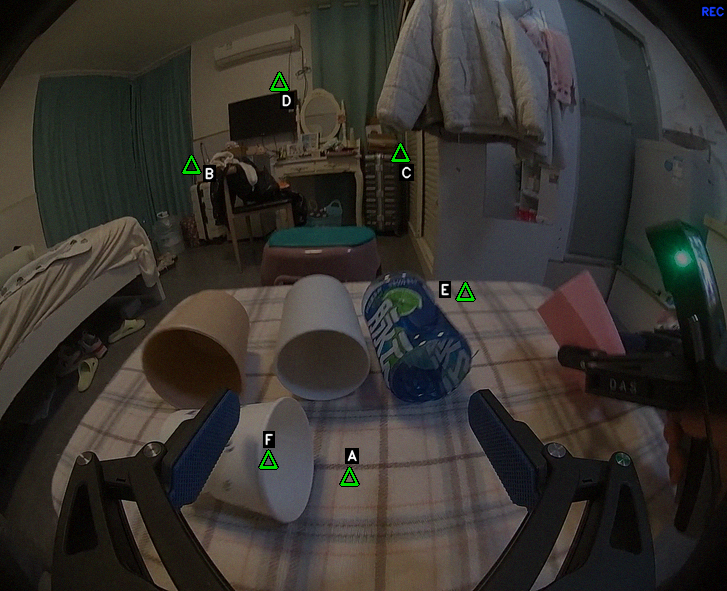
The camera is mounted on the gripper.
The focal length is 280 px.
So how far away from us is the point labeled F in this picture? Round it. 12cm
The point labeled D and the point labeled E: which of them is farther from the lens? the point labeled D
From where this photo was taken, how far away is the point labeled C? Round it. 207cm
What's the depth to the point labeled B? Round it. 247cm
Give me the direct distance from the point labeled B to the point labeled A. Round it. 344cm
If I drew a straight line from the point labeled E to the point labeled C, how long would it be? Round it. 216cm
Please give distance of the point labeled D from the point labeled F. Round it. 300cm
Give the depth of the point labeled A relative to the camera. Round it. 16cm
